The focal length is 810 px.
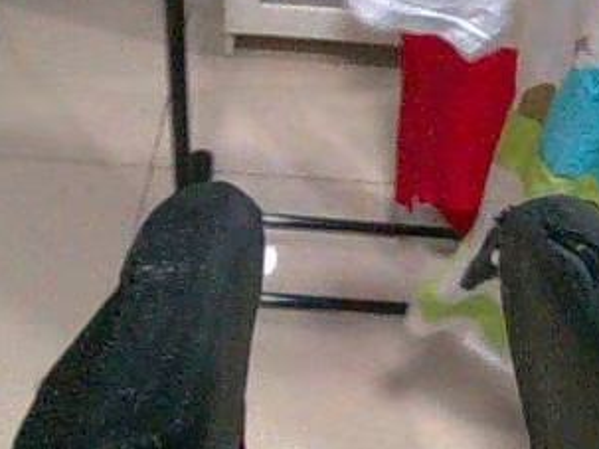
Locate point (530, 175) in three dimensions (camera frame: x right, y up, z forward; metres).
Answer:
(0.139, 0.030, 0.476)

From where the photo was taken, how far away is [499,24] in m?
0.442

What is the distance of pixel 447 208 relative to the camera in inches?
38.29

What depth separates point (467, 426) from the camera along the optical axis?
947mm

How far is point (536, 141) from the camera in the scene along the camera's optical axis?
46.3 cm

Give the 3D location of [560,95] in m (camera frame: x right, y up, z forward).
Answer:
(0.143, 0.070, 0.431)

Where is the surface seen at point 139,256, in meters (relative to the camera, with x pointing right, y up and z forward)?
(-0.016, -0.003, 0.084)

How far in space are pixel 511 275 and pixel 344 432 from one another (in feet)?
2.847

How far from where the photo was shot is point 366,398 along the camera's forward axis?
96.3cm

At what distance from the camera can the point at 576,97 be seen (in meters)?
0.419

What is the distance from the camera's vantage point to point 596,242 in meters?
0.078

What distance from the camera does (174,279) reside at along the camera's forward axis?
2.92 inches

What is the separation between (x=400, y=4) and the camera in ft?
1.429
